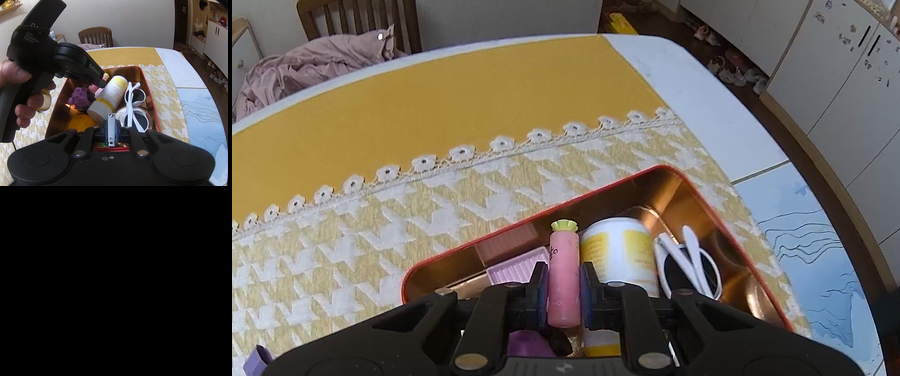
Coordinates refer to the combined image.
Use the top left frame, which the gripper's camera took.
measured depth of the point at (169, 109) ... 21.6 centimeters
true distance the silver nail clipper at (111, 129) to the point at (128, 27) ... 113.9 centimeters
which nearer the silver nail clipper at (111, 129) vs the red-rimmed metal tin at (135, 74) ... the silver nail clipper
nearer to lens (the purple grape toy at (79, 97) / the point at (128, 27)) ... the purple grape toy at (79, 97)
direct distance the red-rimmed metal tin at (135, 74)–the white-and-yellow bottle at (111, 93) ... 8.6 centimeters
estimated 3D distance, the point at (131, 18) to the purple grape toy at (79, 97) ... 106.1 centimeters
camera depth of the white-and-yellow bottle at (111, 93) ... 20.6 centimeters
